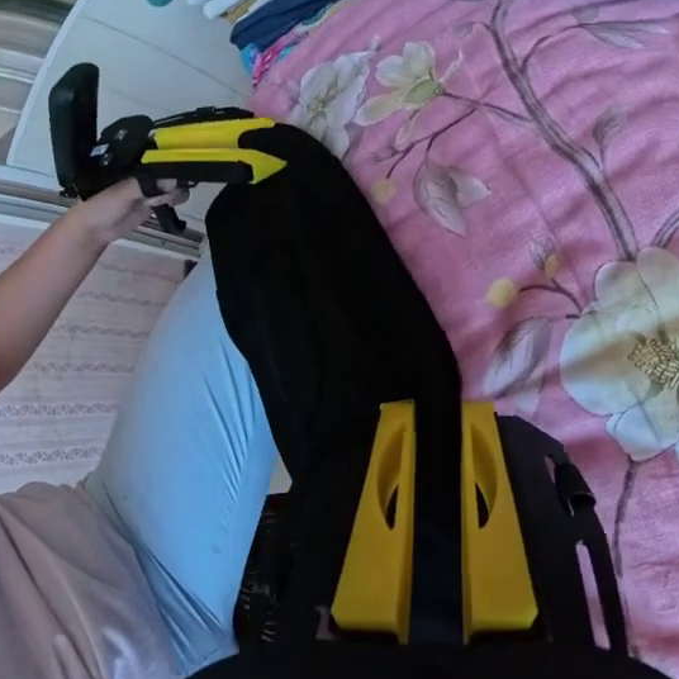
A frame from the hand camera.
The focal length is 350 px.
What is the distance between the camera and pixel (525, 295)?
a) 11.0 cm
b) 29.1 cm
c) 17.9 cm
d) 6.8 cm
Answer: c
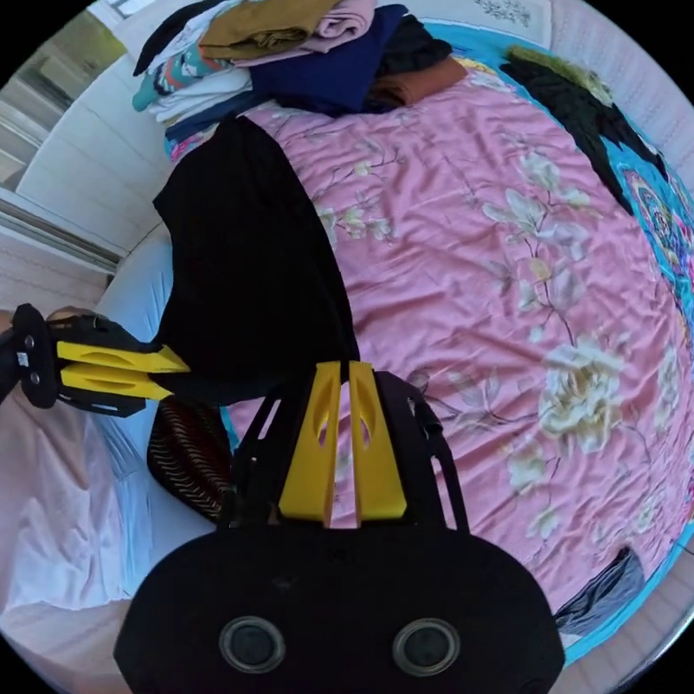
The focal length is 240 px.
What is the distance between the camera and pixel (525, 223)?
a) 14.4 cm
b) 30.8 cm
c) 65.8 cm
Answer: b
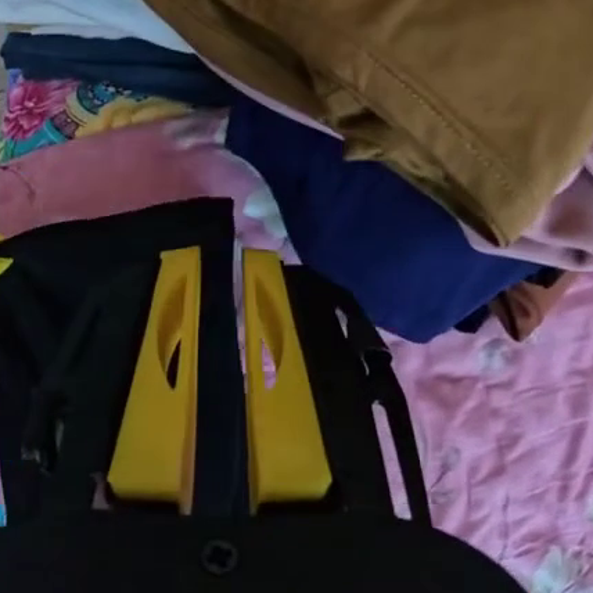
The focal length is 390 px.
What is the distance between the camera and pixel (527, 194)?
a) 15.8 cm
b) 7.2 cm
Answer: a
